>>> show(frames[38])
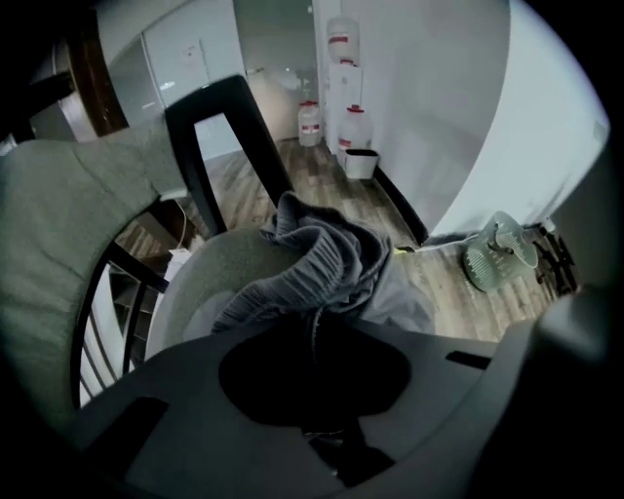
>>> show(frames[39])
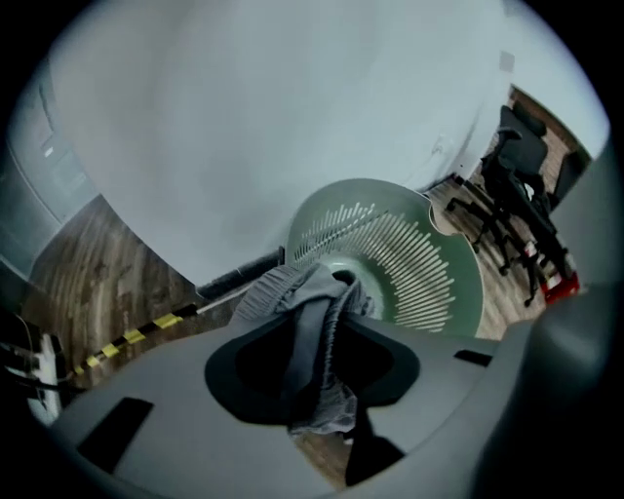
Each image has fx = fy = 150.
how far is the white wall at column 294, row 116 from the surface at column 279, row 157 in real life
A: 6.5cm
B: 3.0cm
A
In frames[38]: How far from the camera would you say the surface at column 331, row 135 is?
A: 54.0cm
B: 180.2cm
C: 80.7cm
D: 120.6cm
D
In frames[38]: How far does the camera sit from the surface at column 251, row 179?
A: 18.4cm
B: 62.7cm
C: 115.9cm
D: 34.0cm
C
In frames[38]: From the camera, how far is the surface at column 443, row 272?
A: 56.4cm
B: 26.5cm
A
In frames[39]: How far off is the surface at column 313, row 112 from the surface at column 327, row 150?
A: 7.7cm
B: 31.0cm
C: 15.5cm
A
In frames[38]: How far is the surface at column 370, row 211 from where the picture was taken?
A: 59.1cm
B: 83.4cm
B
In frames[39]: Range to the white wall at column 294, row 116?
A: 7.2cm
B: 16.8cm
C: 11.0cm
B
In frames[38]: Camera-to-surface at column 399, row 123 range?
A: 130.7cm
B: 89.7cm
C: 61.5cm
C
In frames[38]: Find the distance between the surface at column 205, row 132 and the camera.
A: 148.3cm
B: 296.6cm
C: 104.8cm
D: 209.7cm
A
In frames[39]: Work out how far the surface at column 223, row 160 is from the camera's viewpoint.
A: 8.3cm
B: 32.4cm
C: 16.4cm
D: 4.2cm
C
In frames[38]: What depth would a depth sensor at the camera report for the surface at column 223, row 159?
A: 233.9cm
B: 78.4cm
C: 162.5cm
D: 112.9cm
C
